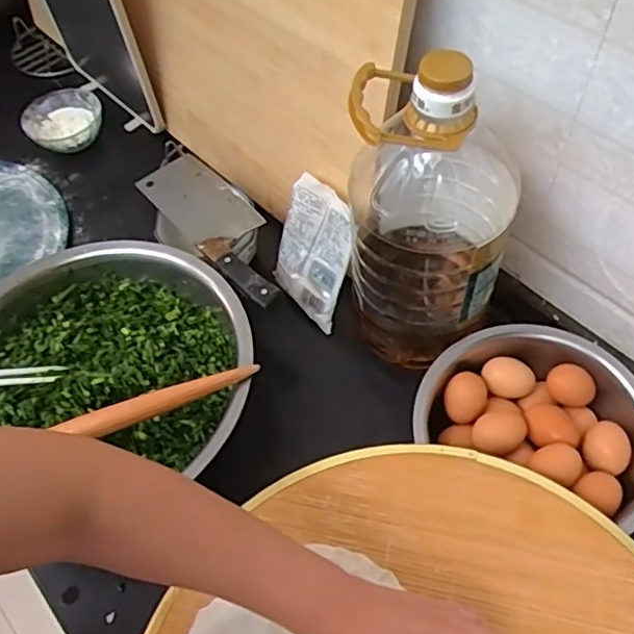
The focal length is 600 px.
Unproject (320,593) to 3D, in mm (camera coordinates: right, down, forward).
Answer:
(2, 181, 393)

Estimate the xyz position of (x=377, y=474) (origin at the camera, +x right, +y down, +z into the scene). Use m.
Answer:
(0.055, 0.143, 0.544)

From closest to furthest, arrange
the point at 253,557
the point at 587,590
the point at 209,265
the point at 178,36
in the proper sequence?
the point at 253,557 → the point at 587,590 → the point at 209,265 → the point at 178,36

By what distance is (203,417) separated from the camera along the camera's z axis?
67.9 centimetres

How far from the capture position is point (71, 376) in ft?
2.15

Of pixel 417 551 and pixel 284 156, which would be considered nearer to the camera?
pixel 417 551

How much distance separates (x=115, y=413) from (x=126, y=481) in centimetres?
24.7

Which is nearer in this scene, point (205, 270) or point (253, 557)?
point (253, 557)

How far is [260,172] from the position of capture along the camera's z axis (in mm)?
808

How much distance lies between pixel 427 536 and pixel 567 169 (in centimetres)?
35.9

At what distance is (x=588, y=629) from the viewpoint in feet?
1.51

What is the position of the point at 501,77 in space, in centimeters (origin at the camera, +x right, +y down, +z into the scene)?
(17.1, -22.2, 56.0)

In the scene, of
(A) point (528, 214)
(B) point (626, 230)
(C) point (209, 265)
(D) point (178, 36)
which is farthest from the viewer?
(D) point (178, 36)

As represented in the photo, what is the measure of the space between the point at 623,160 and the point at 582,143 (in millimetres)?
39

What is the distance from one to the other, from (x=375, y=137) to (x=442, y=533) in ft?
1.08

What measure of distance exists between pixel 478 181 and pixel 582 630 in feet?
1.28

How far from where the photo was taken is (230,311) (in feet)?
2.25

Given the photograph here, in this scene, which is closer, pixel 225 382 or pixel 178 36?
pixel 225 382

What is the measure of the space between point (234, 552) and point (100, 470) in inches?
3.87

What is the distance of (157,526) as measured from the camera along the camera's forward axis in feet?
1.15

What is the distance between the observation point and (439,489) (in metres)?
0.53

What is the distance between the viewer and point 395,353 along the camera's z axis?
72.7 cm

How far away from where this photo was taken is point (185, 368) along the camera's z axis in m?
0.69
